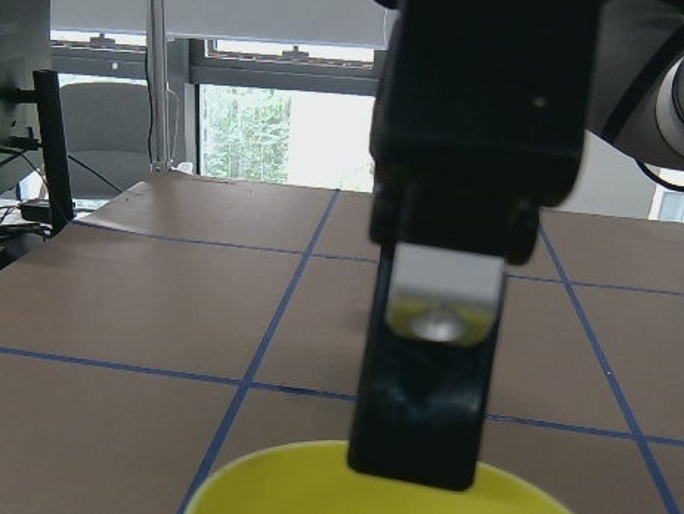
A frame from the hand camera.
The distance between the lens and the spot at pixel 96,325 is 80 centimeters.
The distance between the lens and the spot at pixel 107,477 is 56 centimeters.
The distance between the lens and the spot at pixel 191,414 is 65 centimeters.
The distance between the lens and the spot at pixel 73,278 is 92 centimeters.
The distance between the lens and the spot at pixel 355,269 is 103 centimeters.
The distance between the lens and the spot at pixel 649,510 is 58 centimeters.
